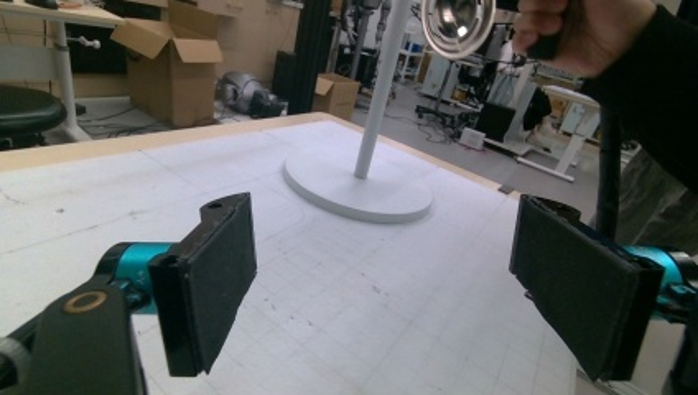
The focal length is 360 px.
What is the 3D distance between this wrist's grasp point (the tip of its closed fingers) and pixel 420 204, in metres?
0.359

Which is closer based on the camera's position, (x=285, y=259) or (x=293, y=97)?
(x=285, y=259)

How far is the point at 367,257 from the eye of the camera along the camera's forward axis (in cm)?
35.6

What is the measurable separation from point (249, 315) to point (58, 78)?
2003 mm

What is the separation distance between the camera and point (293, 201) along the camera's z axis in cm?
42.0

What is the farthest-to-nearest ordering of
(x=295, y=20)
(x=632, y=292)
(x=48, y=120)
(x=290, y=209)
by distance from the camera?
1. (x=295, y=20)
2. (x=48, y=120)
3. (x=290, y=209)
4. (x=632, y=292)

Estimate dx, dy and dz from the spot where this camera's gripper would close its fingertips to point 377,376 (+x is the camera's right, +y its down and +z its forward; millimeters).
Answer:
(10, 112, 125)

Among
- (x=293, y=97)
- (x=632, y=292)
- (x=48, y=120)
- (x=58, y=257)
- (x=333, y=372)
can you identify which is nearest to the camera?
(x=632, y=292)

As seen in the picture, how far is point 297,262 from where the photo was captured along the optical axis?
1.067ft

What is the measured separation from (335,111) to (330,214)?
250.8 cm

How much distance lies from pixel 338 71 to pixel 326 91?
1.137m

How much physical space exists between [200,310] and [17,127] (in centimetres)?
118.8

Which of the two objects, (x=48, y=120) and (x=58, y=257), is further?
(x=48, y=120)

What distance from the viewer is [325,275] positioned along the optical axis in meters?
0.317

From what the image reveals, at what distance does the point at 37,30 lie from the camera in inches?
65.82

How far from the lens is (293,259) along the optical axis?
12.88 inches

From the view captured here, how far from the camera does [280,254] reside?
0.330 metres

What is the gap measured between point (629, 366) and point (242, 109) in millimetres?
2696

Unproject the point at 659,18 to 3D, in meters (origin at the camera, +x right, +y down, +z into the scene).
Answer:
(0.253, -0.146, 0.290)

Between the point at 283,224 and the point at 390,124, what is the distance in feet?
10.284

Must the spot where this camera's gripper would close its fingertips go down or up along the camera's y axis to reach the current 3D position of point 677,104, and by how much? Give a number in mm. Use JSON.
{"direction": "up", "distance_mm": 85}

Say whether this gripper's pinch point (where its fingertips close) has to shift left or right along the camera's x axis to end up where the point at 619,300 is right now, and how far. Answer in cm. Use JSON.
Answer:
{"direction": "right", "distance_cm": 3.9}

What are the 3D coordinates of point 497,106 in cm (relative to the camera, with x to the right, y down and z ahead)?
(140.5, -86.3, 336.3)

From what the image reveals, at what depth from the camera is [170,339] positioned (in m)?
0.066

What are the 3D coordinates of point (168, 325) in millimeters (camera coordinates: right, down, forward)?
(-33, 23, 65)

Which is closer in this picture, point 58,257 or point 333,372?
point 333,372

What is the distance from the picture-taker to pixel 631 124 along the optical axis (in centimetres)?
32.7
